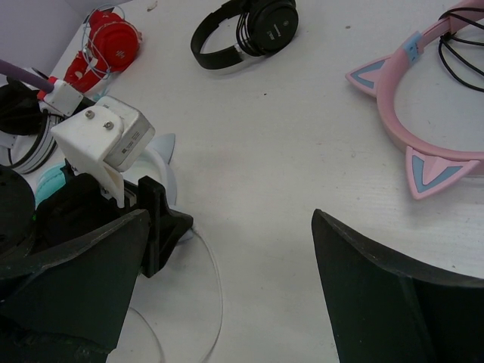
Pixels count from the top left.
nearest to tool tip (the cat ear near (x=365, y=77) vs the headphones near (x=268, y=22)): cat ear
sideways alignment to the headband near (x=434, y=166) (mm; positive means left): -162
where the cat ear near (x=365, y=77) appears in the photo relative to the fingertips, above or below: above
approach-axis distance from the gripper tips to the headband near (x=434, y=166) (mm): 83
